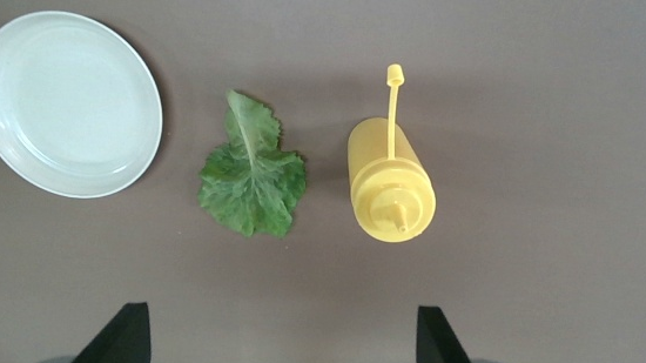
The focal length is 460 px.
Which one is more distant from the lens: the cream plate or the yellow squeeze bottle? Between the cream plate and the yellow squeeze bottle, the object deeper in the scene is the cream plate.
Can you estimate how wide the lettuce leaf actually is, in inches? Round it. The real-world width of the lettuce leaf is close to 4in.
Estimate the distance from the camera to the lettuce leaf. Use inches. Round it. The range from the camera to the lettuce leaf is 19in.
